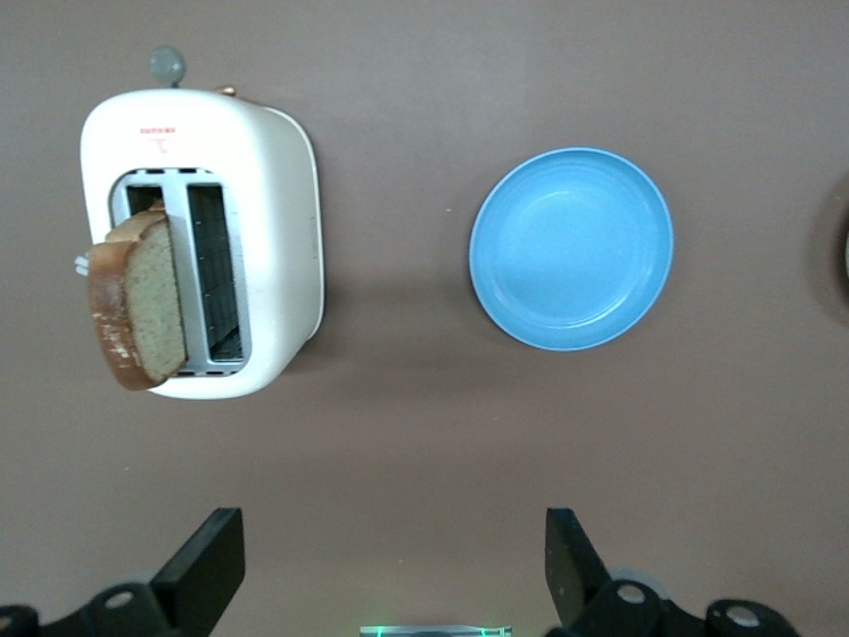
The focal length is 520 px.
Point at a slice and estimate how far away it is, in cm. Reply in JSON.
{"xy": [134, 295], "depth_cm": 30.6}
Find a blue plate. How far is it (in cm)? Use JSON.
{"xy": [571, 252], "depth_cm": 51.7}
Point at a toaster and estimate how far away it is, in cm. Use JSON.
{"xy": [228, 162], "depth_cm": 34.2}
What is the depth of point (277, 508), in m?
0.602
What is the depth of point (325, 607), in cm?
64.3
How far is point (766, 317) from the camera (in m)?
0.542
